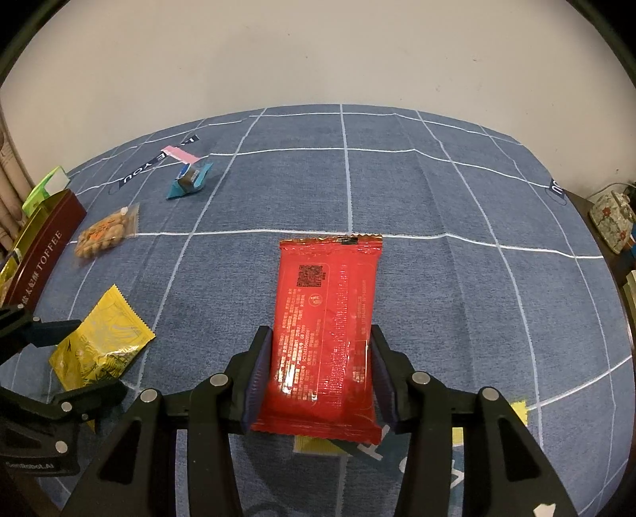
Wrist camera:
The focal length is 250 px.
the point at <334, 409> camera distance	9.5 centimeters.
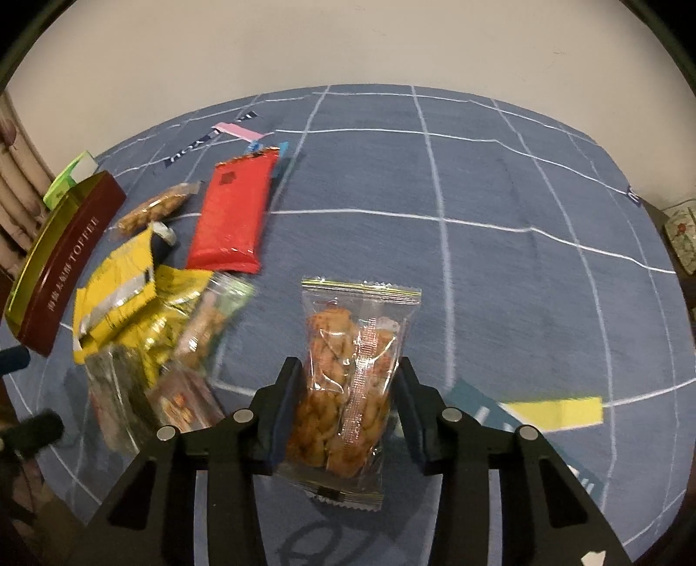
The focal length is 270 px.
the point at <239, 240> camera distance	15.8 centimeters.
